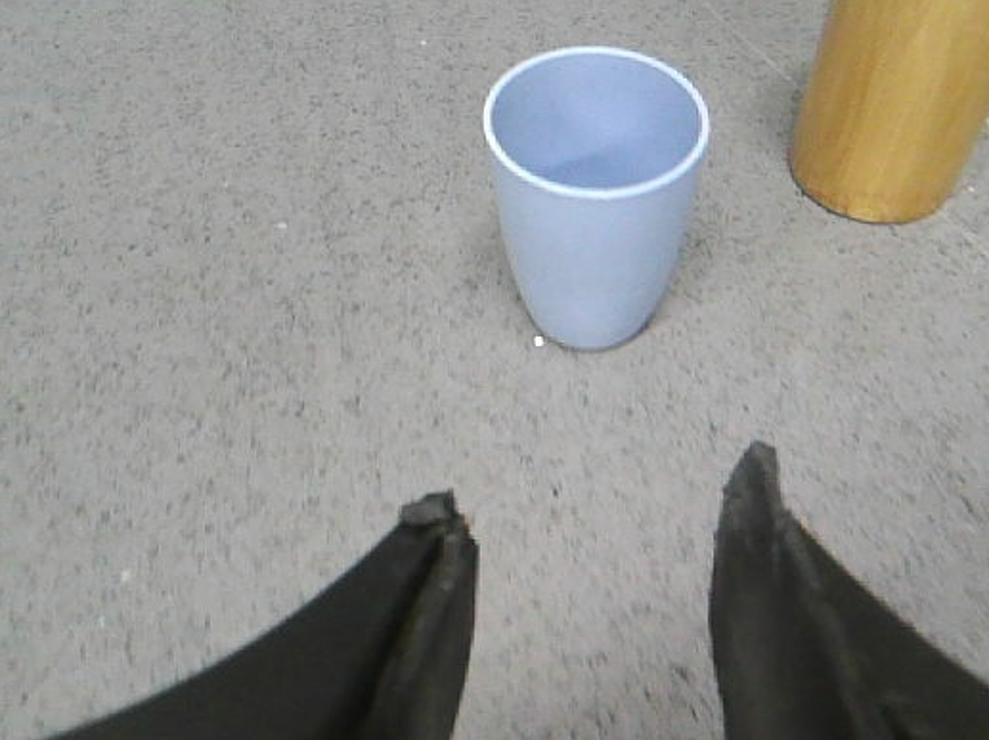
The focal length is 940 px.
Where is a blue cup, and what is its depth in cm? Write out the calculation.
Location: (595, 132)
Edges: (583, 47), (632, 336)
Apparent size = sqrt((632 - 583)^2 + (336 - 47)^2) = 293 px
Physical size: about 11.6 cm
Depth = focal length * physical size / apparent size = 940 * 11.6 / 293 = 37.2 cm
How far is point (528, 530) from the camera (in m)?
0.347
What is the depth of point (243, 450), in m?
0.363
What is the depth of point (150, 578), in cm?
33.1
